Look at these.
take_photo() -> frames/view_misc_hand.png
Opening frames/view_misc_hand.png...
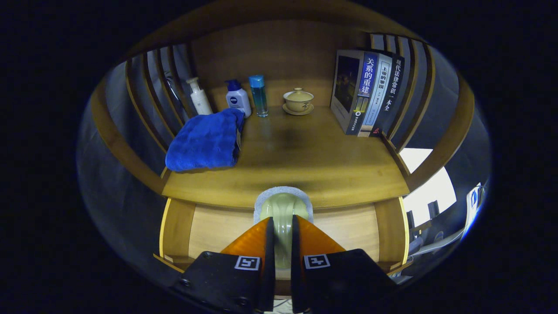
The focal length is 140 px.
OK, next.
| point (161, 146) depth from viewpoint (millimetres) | 239 |
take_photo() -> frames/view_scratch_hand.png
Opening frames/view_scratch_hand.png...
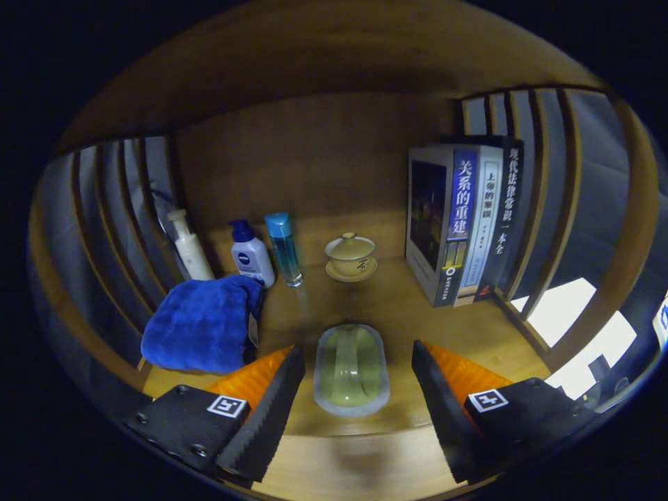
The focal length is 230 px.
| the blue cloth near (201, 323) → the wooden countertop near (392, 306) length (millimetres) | 272 |
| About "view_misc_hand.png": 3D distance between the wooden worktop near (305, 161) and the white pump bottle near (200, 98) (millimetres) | 350 |
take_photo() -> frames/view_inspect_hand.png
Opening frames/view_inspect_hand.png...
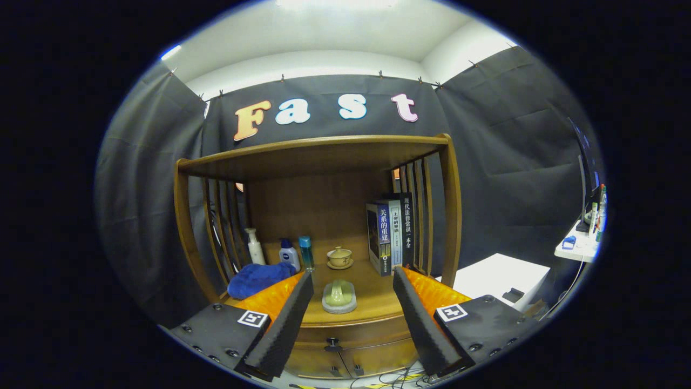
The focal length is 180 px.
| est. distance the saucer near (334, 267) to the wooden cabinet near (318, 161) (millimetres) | 395 |
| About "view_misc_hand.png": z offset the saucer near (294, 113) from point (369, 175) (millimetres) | 137 |
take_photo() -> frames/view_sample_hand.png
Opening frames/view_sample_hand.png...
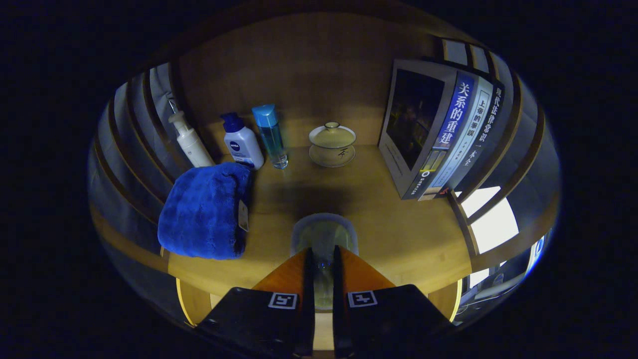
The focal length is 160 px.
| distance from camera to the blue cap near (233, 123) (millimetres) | 227 |
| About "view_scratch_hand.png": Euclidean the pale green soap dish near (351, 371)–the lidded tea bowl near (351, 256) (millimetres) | 217 |
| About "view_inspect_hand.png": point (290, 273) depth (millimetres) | 446 |
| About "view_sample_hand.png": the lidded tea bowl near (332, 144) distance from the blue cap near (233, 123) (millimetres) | 176 |
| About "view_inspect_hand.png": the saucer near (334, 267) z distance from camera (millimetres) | 562 |
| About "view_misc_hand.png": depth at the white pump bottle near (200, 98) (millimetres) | 319 |
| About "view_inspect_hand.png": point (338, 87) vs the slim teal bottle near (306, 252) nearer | slim teal bottle near (306, 252) |
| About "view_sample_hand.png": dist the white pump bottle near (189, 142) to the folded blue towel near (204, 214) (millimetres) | 179 |
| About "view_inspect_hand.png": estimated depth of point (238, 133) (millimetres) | 976 |
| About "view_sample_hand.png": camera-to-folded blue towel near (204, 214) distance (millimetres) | 179 |
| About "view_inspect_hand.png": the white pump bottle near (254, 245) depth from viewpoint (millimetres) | 516 |
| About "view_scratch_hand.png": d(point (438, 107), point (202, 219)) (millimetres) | 514 |
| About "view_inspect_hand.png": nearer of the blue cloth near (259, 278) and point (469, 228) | blue cloth near (259, 278) |
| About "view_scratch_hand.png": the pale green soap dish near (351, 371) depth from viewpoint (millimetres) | 172 |
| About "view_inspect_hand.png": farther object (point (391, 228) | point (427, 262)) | point (391, 228) |
